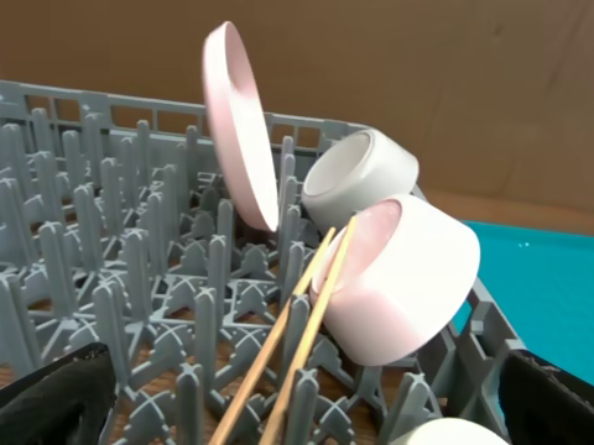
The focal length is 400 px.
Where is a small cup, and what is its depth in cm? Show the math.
Position in the image: (411, 263)
Opposite edges: (377, 365), (430, 204)
Apparent size = √((430 - 377)² + (365 - 204)²) = 169 px
Actual size ≈ 10.2 cm
Distance = focal length · actual size / apparent size = 400 · 10.2 / 169 = 24.1 cm
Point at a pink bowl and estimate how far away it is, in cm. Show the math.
Position in the image: (254, 193)
Opposite edges: (215, 30), (262, 229)
Apparent size = √((262 - 215)² + (229 - 30)²) = 204 px
Actual size ≈ 15.9 cm
Distance = focal length · actual size / apparent size = 400 · 15.9 / 204 = 31.2 cm
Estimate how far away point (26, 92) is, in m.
0.455
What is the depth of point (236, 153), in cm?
28.0
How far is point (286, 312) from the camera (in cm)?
25.6
